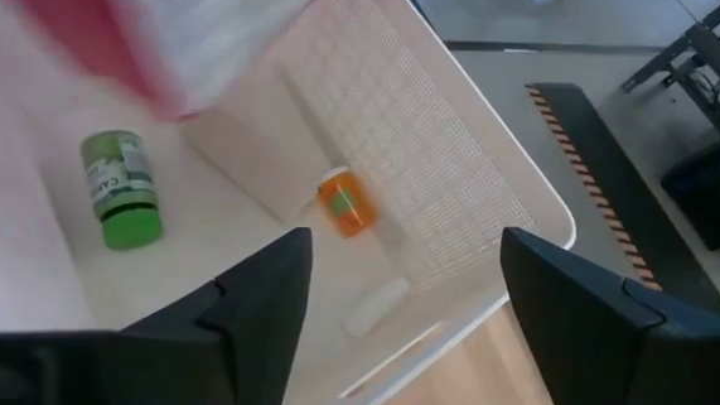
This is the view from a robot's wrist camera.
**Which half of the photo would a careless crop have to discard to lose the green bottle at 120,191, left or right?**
left

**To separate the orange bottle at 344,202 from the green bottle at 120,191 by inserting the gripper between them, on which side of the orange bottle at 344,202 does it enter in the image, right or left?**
left

